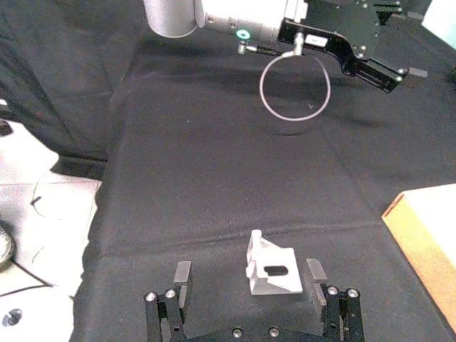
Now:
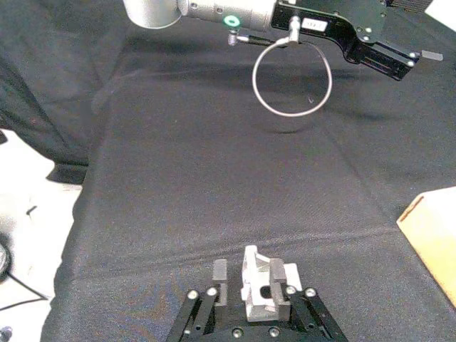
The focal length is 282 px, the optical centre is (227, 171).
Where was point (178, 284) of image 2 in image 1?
[193, 262]
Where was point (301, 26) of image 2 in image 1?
[305, 41]
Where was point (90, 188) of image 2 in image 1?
[112, 178]
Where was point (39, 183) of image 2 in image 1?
[43, 175]
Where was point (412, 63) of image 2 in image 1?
[400, 79]
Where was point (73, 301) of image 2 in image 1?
[102, 274]
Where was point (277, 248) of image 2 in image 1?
[278, 235]
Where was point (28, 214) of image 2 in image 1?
[32, 204]
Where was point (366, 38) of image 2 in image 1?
[361, 55]
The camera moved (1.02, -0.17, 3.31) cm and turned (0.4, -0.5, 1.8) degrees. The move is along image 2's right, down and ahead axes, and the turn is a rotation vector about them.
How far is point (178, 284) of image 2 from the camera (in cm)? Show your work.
Match in image 1: (193, 262)
Lens distortion: small
Corrected for the turn = (193, 262) rotated by (-0.4, 0.5, -1.8) degrees = (198, 265)
Parallax in x = 198 − 178 = 20 px
Pixels from centre = 198 − 227 = -29 px
Depth = (focal length × move right − pixels from centre × move ahead) ÷ parallax = (282 × 1.02 − (-29) × 3.31) ÷ 20 = (287.64 − (-95.99)) ÷ 20 = 383.63 ÷ 20 = 19.2 cm
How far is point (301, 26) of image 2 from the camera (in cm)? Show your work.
Match in image 1: (305, 41)
Lens distortion: small
Corrected for the turn = (305, 41) rotated by (-0.4, 0.5, -1.8) degrees = (303, 41)
Parallax in y = 41 − 26 = 15 px
Pixels from centre = 41 − 171 = -130 px
Depth = (focal length × move down − pixels from centre × move ahead) ÷ parallax = (282 × (-0.17) − (-130) × 3.31) ÷ 15 = (-47.94 − (-430.3)) ÷ 15 = 382.36 ÷ 15 = 25.5 cm
